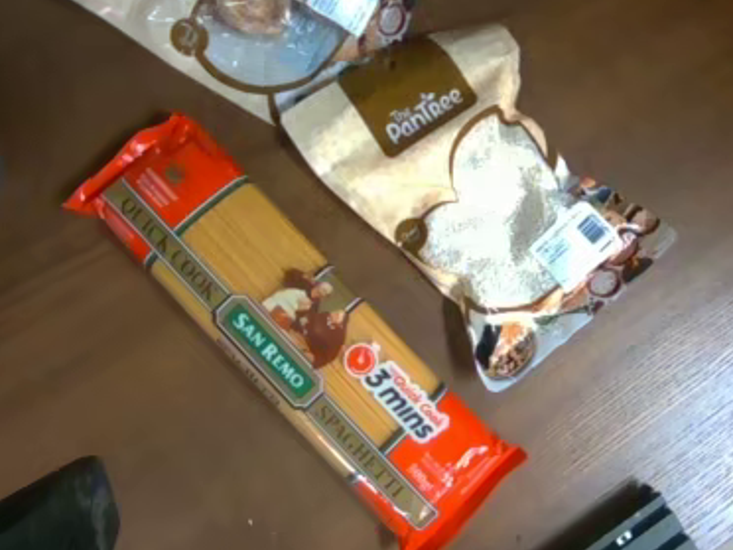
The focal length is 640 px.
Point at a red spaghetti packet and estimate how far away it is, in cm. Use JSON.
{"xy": [211, 239], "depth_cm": 38.6}
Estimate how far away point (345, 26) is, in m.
0.42
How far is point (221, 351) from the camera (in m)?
0.41
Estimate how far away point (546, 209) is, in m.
0.41
